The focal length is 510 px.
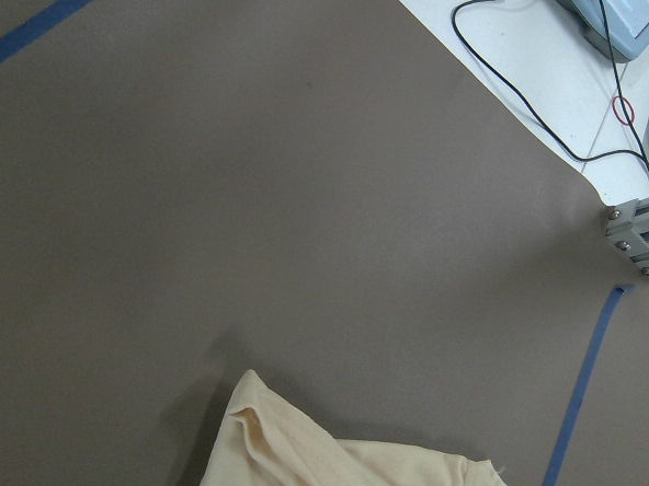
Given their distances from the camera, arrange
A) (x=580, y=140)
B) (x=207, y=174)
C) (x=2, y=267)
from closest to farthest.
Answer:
(x=2, y=267) < (x=207, y=174) < (x=580, y=140)

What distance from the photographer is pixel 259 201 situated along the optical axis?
28.8cm

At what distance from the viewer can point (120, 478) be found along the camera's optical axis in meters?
0.225

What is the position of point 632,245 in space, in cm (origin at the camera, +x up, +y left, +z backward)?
(-0.2, -24.1, -39.5)

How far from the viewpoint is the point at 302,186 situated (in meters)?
0.302

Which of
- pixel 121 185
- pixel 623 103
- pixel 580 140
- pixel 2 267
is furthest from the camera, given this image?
pixel 623 103

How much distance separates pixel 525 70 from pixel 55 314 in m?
0.556

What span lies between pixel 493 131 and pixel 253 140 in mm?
192

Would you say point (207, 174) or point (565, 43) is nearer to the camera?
point (207, 174)

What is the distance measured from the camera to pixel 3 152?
23.9cm

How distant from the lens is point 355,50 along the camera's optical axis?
1.136 feet

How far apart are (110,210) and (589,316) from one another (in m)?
0.334

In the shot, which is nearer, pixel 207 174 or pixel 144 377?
pixel 144 377

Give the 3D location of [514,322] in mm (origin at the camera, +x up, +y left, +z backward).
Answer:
(-54, -129, -344)

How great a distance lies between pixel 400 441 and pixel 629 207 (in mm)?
265

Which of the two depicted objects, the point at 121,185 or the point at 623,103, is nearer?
the point at 121,185

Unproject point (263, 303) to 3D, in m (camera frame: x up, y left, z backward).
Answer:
(-0.033, 0.032, -0.274)

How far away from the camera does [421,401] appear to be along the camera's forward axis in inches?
11.75

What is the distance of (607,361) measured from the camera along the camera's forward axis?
372 mm

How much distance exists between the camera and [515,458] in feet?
1.036

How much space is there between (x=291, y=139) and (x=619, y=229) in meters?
0.271

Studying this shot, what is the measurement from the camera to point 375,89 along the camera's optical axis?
34.5 cm

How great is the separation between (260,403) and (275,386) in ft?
0.037
